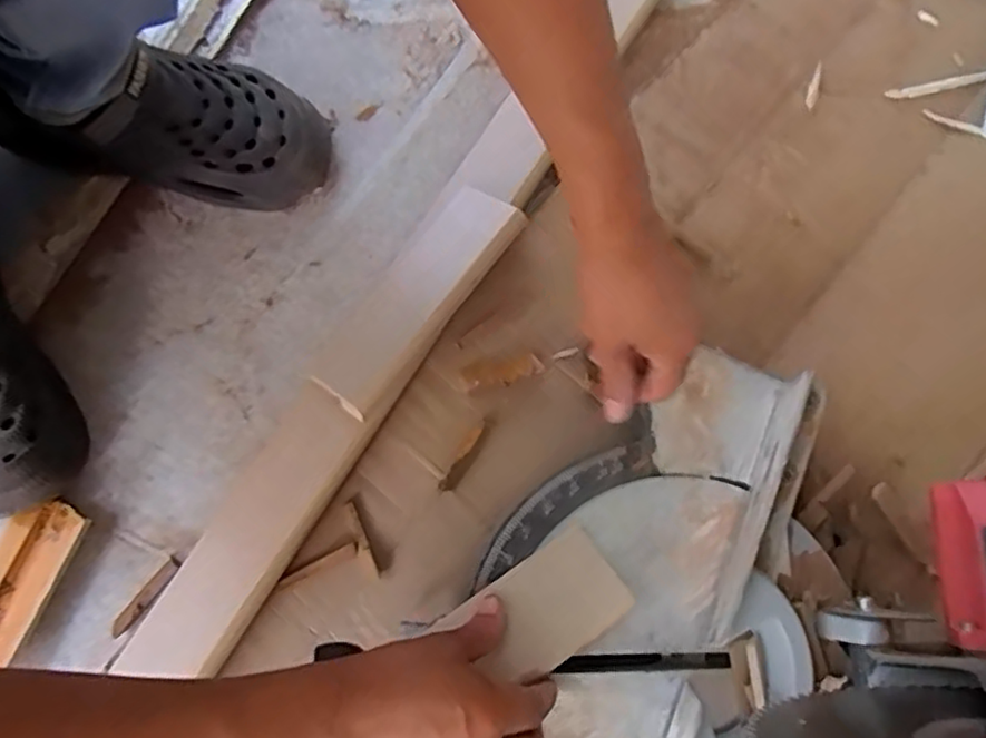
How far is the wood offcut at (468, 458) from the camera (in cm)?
58.0
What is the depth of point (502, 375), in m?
0.58
